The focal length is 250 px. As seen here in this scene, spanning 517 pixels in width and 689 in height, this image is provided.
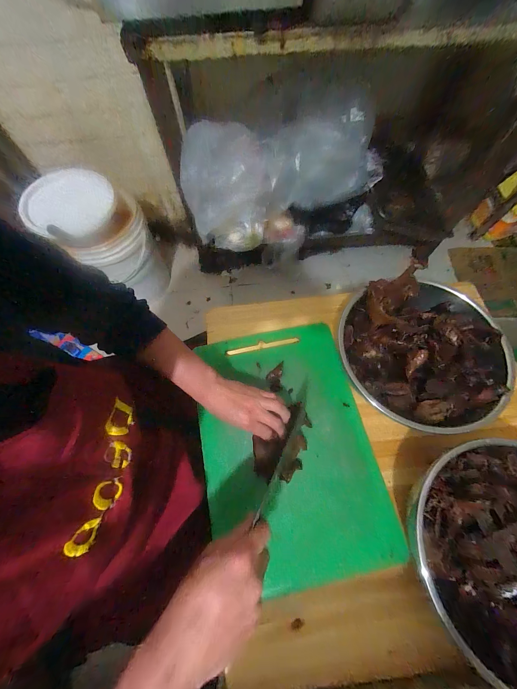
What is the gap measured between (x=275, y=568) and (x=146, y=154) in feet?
4.580

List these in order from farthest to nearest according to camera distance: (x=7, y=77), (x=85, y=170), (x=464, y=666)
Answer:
(x=85, y=170) → (x=7, y=77) → (x=464, y=666)

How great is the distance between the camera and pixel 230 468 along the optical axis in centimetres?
46.9

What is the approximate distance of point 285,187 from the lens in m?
1.026

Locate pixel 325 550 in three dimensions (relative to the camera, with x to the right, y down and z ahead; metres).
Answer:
(0.110, 0.338, 0.408)

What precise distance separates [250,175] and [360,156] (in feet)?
1.351

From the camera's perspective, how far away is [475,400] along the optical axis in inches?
17.06

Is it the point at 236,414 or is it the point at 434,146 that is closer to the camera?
the point at 236,414

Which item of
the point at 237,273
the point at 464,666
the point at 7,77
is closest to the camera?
the point at 464,666

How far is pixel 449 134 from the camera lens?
835mm

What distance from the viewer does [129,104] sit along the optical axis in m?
0.885

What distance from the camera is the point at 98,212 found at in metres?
1.065

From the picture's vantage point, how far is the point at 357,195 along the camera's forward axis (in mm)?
1014

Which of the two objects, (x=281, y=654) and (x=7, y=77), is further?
(x=7, y=77)

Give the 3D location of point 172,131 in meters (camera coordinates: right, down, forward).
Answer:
(-0.273, -0.677, 0.791)

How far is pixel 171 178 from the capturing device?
3.521 feet

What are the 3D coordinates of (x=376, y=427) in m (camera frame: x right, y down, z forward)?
(0.245, 0.171, 0.514)

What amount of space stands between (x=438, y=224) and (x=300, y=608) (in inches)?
56.87

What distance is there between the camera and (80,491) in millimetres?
236

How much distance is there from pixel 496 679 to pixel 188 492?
1.481ft

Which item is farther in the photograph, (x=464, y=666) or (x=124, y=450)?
(x=464, y=666)

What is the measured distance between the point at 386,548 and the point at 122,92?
1463mm

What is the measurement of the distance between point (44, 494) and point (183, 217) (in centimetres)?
142.9
